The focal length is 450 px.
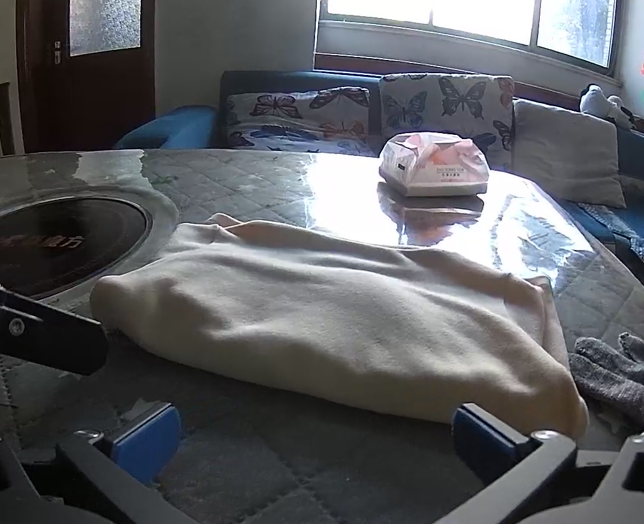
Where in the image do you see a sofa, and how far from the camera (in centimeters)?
(375,119), 187.6 centimeters

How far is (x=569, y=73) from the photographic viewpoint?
247.2 centimetres

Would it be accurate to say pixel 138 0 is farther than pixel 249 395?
Yes

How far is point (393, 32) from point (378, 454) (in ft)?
8.94

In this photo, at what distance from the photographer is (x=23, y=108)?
6.639 ft

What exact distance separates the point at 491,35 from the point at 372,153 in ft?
5.06

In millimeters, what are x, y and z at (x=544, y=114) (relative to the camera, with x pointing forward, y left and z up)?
(1818, -1030, 703)

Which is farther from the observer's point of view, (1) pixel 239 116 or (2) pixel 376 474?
(1) pixel 239 116

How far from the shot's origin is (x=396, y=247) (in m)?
0.33

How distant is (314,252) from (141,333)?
139mm

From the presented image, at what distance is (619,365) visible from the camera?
24.3cm

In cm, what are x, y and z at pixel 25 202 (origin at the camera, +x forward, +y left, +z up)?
(47.4, 37.6, 8.4)

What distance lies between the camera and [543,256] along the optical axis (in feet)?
1.32

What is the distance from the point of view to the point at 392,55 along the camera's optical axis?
2486mm

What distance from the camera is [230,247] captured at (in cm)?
31.8

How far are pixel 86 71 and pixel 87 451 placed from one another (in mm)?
2670

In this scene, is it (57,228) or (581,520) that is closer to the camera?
(581,520)

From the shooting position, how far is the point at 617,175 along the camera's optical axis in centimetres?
182.2
